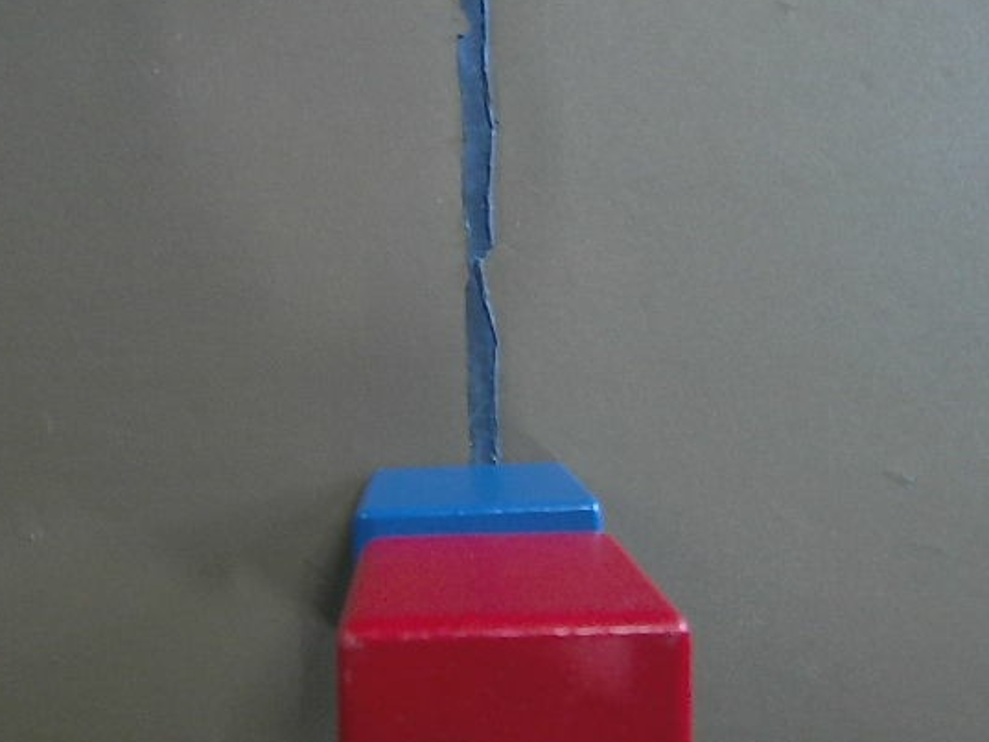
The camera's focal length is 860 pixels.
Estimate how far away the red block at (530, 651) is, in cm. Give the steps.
True size ≈ 5.0 cm
Opposite edges: (339, 651), (689, 651)
Size in pixels = 689 − 339 = 350 px
Depth = focal length × true size / size in pixels = 860 × 5.0 / 350 = 12.3 cm
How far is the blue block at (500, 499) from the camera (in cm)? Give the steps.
True size ≈ 5.0 cm
Opposite edges: (356, 514), (588, 491)
Size in pixels = √((588 − 356)² + (514 − 491)²) = 233 px
Depth = focal length × true size / size in pixels = 860 × 5.0 / 233 = 18.5 cm
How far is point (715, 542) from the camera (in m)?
0.221
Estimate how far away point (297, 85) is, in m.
0.216
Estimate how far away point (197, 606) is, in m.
0.217
